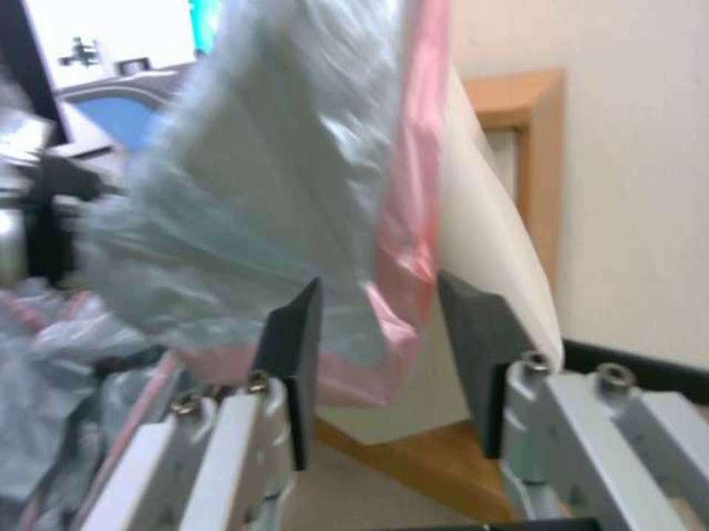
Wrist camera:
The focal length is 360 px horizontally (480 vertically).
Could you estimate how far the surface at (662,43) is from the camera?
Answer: ~55 cm
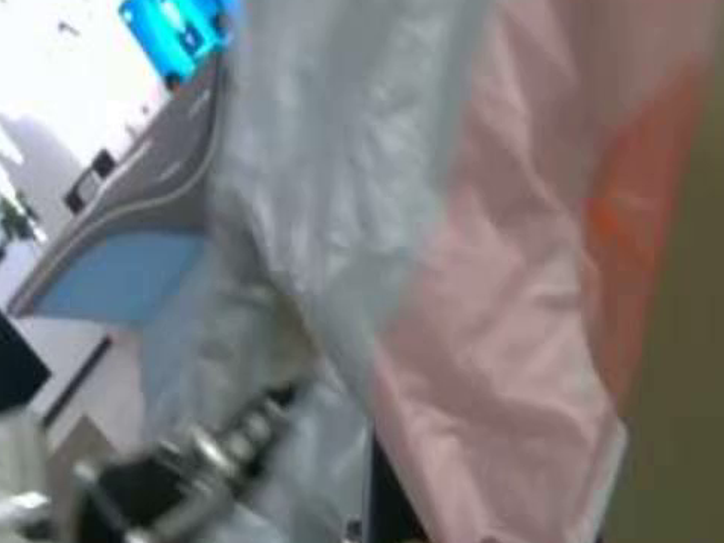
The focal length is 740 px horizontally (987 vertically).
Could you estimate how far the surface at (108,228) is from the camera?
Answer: ~528 cm
